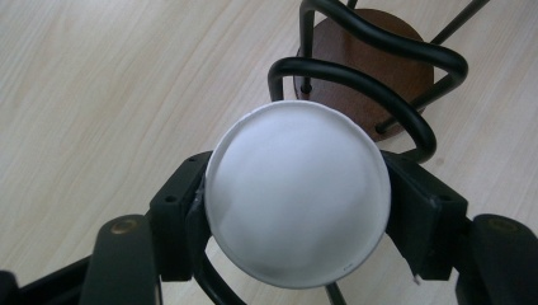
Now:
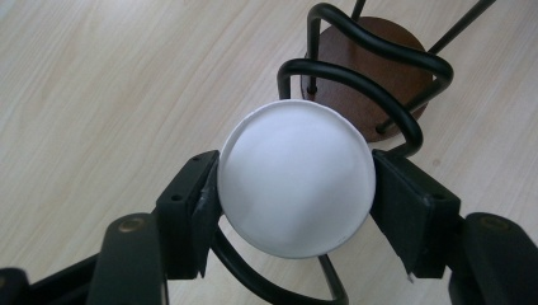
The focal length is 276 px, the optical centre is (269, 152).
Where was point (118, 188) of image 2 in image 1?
[102, 201]
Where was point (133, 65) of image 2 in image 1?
[113, 67]
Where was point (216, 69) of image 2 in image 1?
[202, 69]
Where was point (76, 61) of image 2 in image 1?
[51, 65]
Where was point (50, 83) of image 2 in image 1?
[22, 89]
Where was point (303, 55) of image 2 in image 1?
[296, 51]
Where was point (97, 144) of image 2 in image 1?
[77, 154]
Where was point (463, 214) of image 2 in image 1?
[470, 215]
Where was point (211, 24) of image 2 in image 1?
[195, 21]
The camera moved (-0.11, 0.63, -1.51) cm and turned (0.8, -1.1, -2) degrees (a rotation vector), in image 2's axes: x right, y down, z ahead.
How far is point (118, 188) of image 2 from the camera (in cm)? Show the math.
Same point in image 1: (102, 201)
Lens distortion: small
With the camera's turn undone = (102, 201) rotated by (-0.8, 1.1, 2) degrees = (107, 199)
Disparity in x = 107 − 118 = -11 px
Pixels from centre = 107 − 269 = -162 px
Depth = (focal length × move right − pixels from centre × move ahead) / disparity = (276 × (-0.11) − (-162) × (-1.51)) / (-11) = (-30.36 − 244.62) / (-11) = -274.98 / (-11) = 25.0 cm
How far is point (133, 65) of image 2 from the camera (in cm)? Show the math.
Same point in image 1: (113, 67)
Lens distortion: small
With the camera's turn undone = (113, 67) rotated by (-0.8, 1.1, 2) degrees = (123, 67)
Disparity in x = 123 − 133 = -10 px
Pixels from centre = 123 − 269 = -146 px
Depth = (focal length × move right − pixels from centre × move ahead) / disparity = (276 × (-0.11) − (-146) × (-1.51)) / (-10) = (-30.36 − 220.46) / (-10) = -250.82 / (-10) = 25.1 cm
